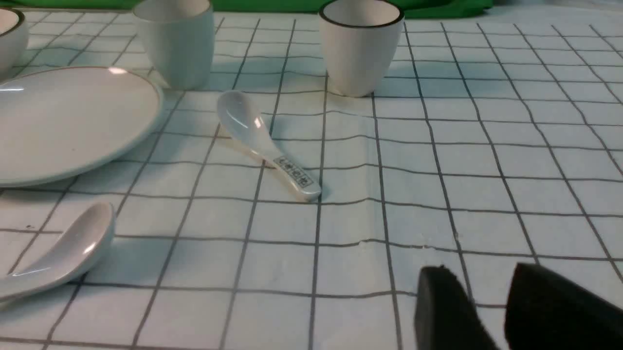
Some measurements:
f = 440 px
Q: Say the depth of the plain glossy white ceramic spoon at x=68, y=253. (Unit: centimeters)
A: Approx. 28.0 cm.
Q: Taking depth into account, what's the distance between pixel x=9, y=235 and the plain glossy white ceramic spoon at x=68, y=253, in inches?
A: Approx. 2.5 in.
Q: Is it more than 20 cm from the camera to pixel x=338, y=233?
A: Yes.
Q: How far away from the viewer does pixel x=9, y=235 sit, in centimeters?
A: Approx. 30.7 cm.
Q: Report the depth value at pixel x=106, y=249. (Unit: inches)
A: Approx. 11.0 in.
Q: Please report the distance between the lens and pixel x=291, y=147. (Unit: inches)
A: Approx. 15.2 in.
